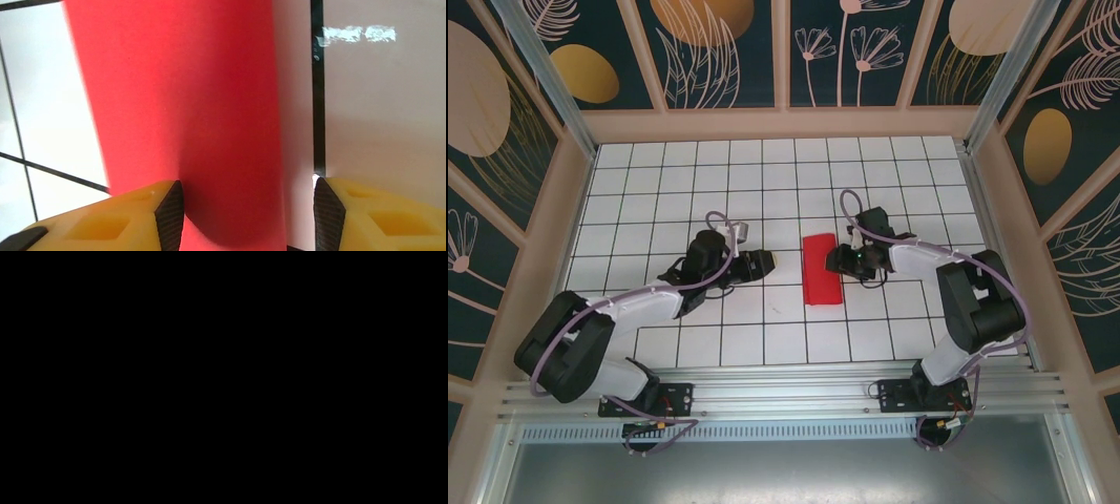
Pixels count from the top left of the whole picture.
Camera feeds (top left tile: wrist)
Query: TCP to the red paper @ <173, 47>, side/vertical/depth components? A rough figure will do.
Result: Left by 24 mm; up by 38 mm; forward by 25 mm
